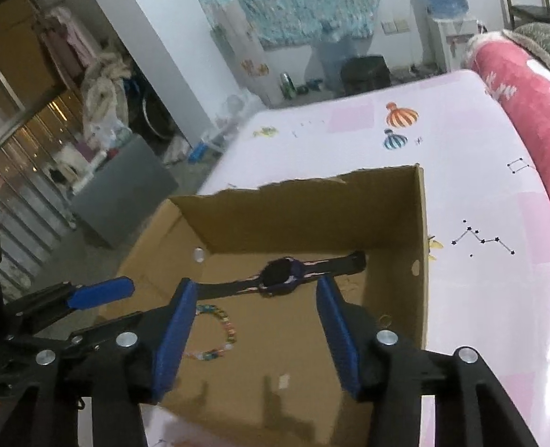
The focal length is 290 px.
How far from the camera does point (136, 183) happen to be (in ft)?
4.758

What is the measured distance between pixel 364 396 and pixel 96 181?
61.03 inches

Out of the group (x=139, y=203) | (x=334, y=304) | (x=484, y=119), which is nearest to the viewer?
(x=334, y=304)

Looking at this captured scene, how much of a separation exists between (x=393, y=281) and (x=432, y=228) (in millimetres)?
80

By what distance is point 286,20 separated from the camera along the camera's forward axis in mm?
1540

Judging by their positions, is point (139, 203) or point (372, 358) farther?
point (139, 203)

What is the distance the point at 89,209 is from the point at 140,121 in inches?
32.60

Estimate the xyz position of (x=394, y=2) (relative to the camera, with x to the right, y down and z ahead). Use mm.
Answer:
(755, -1309, 1262)

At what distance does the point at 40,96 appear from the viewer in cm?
171.5

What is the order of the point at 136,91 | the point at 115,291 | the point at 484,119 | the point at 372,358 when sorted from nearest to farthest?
the point at 372,358 < the point at 115,291 < the point at 484,119 < the point at 136,91

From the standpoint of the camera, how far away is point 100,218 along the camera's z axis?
52.99 inches

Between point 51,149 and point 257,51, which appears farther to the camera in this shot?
point 51,149

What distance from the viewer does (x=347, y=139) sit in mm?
478

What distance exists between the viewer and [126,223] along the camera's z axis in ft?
4.842

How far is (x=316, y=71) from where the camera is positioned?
1764mm

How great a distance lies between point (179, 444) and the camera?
0.765ft

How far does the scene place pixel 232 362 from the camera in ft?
0.932

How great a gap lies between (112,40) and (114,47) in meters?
0.218

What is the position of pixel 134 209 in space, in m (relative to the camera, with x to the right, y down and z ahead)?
(-0.779, -0.075, 1.488)

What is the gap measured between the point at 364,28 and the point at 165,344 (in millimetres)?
1914

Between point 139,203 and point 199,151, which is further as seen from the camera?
point 199,151

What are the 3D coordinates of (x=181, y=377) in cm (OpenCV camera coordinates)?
(-10.5, 18.1, 29.1)

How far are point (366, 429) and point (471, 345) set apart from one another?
11.5 centimetres
